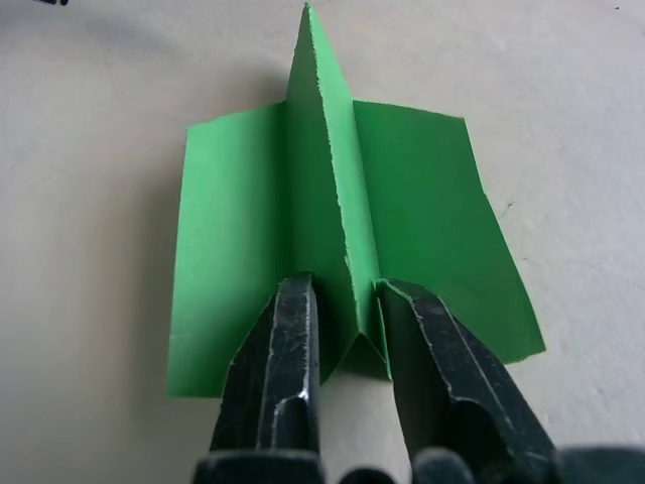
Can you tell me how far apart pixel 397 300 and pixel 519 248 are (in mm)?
71

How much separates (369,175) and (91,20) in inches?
7.24

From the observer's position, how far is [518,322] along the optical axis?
0.098 meters

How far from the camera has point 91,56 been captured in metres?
0.191

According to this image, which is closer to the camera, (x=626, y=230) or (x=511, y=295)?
(x=511, y=295)

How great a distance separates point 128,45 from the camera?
196 millimetres

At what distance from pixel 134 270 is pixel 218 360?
5.3 centimetres

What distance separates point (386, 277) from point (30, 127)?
0.527 ft

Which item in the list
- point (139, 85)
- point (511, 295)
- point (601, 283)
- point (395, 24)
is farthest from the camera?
point (395, 24)

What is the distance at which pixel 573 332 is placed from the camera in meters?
0.115

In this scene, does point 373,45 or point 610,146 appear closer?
point 610,146

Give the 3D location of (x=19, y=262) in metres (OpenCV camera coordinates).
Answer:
(-0.100, 0.007, 0.130)

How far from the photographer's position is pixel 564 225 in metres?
0.137

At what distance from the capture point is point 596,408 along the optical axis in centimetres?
10.4

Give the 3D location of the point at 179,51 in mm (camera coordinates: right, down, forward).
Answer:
(-70, -93, 194)

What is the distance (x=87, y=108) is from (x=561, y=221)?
19.7 centimetres

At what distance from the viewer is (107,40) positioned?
0.650 feet

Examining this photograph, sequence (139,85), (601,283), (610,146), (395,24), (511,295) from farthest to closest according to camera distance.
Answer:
(395,24), (139,85), (610,146), (601,283), (511,295)

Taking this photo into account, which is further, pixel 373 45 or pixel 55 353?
pixel 373 45

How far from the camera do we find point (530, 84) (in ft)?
0.585

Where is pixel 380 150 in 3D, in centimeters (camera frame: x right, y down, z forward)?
(2.0, -3.0, 13.4)

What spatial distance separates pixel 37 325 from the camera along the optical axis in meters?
0.118

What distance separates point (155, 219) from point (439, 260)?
0.315 ft
